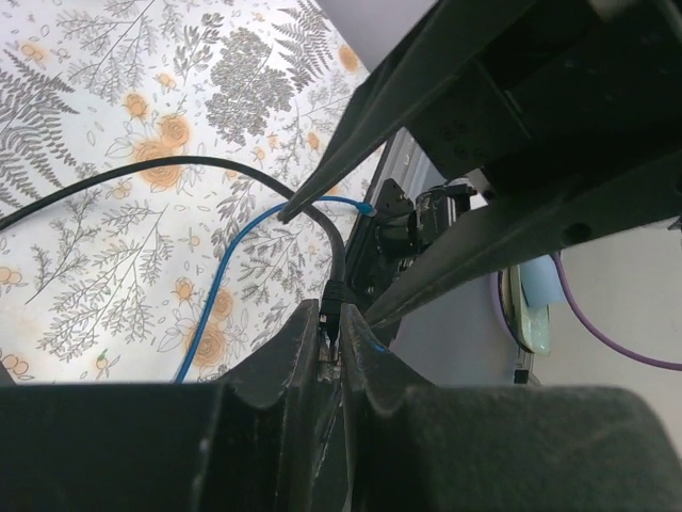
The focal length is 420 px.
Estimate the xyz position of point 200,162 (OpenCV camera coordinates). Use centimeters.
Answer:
(-13.1, -9.7, 41.5)

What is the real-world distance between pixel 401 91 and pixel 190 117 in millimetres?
336

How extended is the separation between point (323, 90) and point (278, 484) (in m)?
0.57

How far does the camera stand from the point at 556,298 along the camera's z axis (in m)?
0.80

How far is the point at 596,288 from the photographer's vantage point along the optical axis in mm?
1200

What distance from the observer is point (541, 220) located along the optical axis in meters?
0.14

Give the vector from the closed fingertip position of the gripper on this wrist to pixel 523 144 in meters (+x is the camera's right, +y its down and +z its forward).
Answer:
(0.074, -0.062, 0.008)

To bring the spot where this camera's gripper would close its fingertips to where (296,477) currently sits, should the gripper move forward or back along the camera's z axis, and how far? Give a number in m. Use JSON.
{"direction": "back", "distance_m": 0.070}

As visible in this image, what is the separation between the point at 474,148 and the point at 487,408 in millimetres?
159

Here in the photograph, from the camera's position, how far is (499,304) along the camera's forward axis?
78.6 cm

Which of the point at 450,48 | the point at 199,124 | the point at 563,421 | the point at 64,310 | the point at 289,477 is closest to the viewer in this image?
the point at 563,421

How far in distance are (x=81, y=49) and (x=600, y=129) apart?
39.6 cm

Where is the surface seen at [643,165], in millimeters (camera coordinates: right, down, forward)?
(91, -27, 121)

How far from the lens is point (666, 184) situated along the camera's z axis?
12.1 centimetres

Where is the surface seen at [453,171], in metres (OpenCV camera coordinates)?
(0.055, -0.040, 0.189)

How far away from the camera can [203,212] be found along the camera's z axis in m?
0.41

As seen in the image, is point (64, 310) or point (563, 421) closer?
point (563, 421)

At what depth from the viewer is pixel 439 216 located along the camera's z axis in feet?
1.61

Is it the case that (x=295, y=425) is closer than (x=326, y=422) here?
Yes

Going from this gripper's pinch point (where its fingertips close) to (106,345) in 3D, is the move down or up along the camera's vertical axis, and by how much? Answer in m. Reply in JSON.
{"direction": "down", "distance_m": 0.049}

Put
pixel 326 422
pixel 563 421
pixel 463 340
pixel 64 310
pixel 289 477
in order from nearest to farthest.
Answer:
pixel 563 421 < pixel 289 477 < pixel 64 310 < pixel 326 422 < pixel 463 340

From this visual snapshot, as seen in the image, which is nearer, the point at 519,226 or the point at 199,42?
the point at 519,226

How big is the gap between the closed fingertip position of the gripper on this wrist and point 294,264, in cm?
33.2

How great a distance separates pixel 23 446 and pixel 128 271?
351 millimetres

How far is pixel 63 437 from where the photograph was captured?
31 mm

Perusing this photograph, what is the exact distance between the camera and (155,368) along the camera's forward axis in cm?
35.1

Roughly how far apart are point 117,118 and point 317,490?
0.42 metres
